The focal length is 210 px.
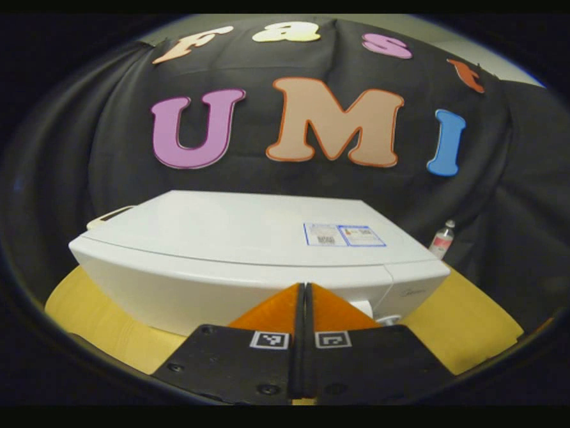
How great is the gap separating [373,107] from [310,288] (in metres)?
0.514

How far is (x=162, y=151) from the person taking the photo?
514 mm

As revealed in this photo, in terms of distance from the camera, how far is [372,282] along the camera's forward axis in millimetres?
149

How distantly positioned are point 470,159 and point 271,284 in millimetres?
650

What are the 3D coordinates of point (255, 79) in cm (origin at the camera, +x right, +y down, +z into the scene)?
(-8.3, -39.2, 41.4)

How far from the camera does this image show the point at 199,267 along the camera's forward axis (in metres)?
0.149

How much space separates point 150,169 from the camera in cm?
53.1

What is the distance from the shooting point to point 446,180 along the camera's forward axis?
0.431 meters

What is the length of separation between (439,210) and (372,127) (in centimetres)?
32.9

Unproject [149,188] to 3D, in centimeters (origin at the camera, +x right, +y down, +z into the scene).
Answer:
(-44.2, -9.1, 55.1)

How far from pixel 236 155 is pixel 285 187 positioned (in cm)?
17.0

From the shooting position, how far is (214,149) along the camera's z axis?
51.5 cm

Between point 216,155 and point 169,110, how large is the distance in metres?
0.241

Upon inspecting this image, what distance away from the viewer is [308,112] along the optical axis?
18.14 inches

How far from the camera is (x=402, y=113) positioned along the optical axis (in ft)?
1.320

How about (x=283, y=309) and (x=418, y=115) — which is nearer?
(x=283, y=309)

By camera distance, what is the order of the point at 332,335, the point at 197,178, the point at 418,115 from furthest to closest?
the point at 197,178, the point at 418,115, the point at 332,335

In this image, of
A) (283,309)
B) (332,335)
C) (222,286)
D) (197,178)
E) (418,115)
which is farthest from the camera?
(197,178)

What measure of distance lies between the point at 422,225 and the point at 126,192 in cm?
96.4

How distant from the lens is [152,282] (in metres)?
0.142

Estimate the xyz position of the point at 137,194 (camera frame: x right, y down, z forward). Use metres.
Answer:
(-0.501, -0.072, 0.553)

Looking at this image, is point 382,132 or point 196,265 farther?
point 382,132

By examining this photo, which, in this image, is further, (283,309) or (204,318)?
(204,318)
